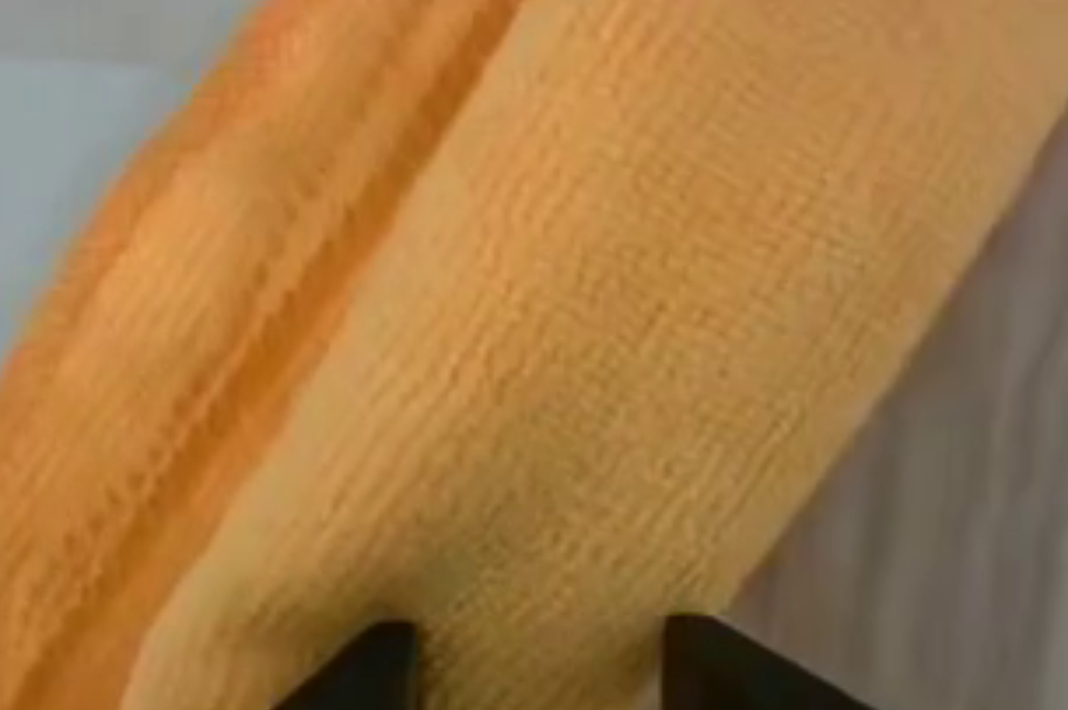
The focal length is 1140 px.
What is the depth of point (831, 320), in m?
0.114
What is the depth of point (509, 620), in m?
0.111
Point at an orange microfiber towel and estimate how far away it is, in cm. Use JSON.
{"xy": [530, 246], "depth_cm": 11.1}
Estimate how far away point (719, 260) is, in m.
0.112
